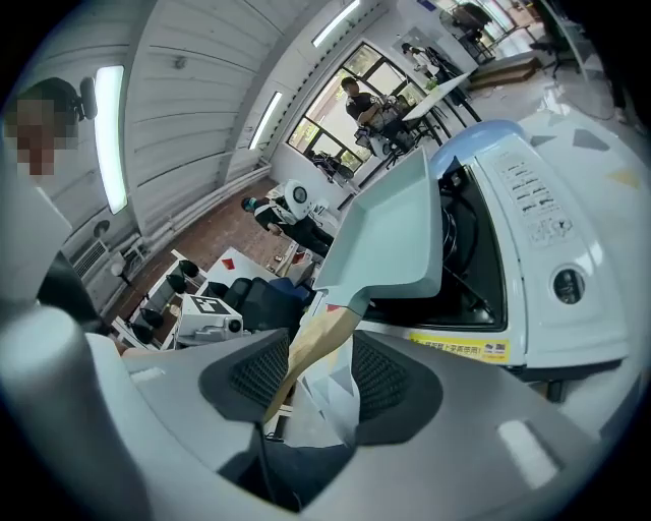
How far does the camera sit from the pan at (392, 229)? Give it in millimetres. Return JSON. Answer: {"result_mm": 192}
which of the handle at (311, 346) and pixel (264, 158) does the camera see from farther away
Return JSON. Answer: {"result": "pixel (264, 158)"}
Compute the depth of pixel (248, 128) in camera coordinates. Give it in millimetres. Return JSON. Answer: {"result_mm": 2419}
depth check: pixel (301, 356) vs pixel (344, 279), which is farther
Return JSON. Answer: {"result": "pixel (344, 279)"}
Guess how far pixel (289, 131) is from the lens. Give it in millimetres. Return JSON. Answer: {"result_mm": 3536}
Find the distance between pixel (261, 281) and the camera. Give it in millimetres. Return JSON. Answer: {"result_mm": 1491}
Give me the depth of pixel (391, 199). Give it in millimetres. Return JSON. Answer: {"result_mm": 229}
